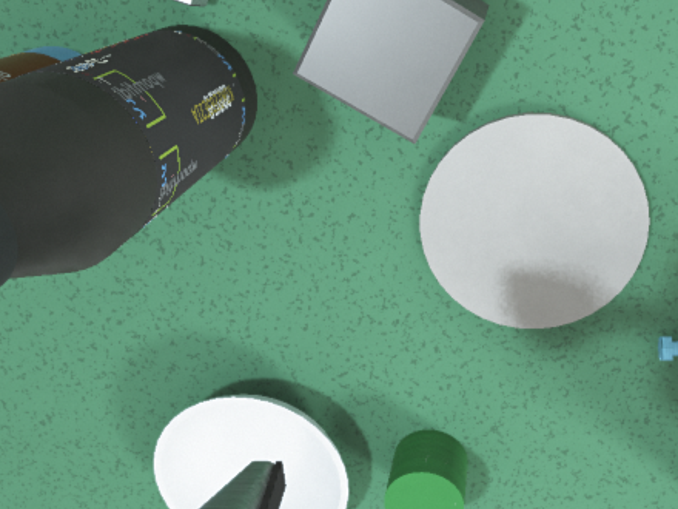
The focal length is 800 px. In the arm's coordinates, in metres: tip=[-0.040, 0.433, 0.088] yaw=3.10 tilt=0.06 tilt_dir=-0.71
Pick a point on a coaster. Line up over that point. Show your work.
Coaster: at (533, 221)
Going straight down, the gripper lands at: (521, 220)
Offset right in the image ≈ 0.004 m
Offset up in the image ≈ 0.000 m
Image right, in the arm's axes = (cos(yaw), sin(yaw)) = (cos(3.10), sin(3.10)) = (-0.999, 0.042)
Image up, in the arm's axes = (-sin(yaw), cos(yaw)) = (-0.042, -0.999)
Move = offset right × image right + offset up × image up = 0.004 × (-0.999, 0.042) + 0.000 × (-0.042, -0.999) = (-0.004, 0.000) m
Goal = tip + move = (-0.040, 0.433) + (-0.004, 0.000) = (-0.044, 0.433) m
Length of the move = √((-0.004)² + 0.000²) = 0.004 m
Lined up before moving (within 0.02 m)? 0.004 < 0.02, so yes
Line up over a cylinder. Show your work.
Cylinder: at (427, 483)
Going straight down, the gripper lands at: (521, 220)
Offset right in the image ≈ -0.037 m
Offset up in the image ≈ -0.106 m
Image right, in the arm's axes = (cos(yaw), sin(yaw)) = (cos(3.10), sin(3.10)) = (-0.999, 0.042)
Image up, in the arm's axes = (-sin(yaw), cos(yaw)) = (-0.042, -0.999)
Move = offset right × image right + offset up × image up = -0.037 × (-0.999, 0.042) + (-0.106) × (-0.042, -0.999) = (0.041, 0.104) m
Goal = tip + move = (-0.040, 0.433) + (0.041, 0.104) = (0.001, 0.537) m
Length of the move = √(0.041² + 0.104²) = 0.112 m
Lined up before moving (within 0.02 m)? 0.112 ≥ 0.02, so no
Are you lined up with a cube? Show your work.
Cube: at (390, 37)
Going straight down, the gripper lands at: (521, 220)
Offset right in the image ≈ -0.041 m
Offset up in the image ≈ 0.072 m
Image right, in the arm's axes = (cos(yaw), sin(yaw)) = (cos(3.10), sin(3.10)) = (-0.999, 0.042)
Image up, in the arm's axes = (-sin(yaw), cos(yaw)) = (-0.042, -0.999)
Move = offset right × image right + offset up × image up = -0.041 × (-0.999, 0.042) + 0.072 × (-0.042, -0.999) = (0.038, -0.074) m
Goal = tip + move = (-0.040, 0.433) + (0.038, -0.074) = (-0.002, 0.359) m
Length of the move = √(0.038² + (-0.074)²) = 0.083 m
Lined up (within 0.02 m)? 0.083 ≥ 0.02, so no
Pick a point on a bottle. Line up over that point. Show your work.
Bottle: at (88, 153)
Going straight down, the gripper lands at: (521, 220)
Offset right in the image ≈ -0.103 m
Offset up in the image ≈ 0.057 m
Image right, in the arm's axes = (cos(yaw), sin(yaw)) = (cos(3.10), sin(3.10)) = (-0.999, 0.042)
Image up, in the arm's axes = (-sin(yaw), cos(yaw)) = (-0.042, -0.999)
Move = offset right × image right + offset up × image up = -0.103 × (-0.999, 0.042) + 0.057 × (-0.042, -0.999) = (0.101, -0.061) m
Goal = tip + move = (-0.040, 0.433) + (0.101, -0.061) = (0.061, 0.372) m
Length of the move = √(0.101² + (-0.061)²) = 0.118 m
Lined up before moving (within 0.02 m)? 0.118 ≥ 0.02, so no
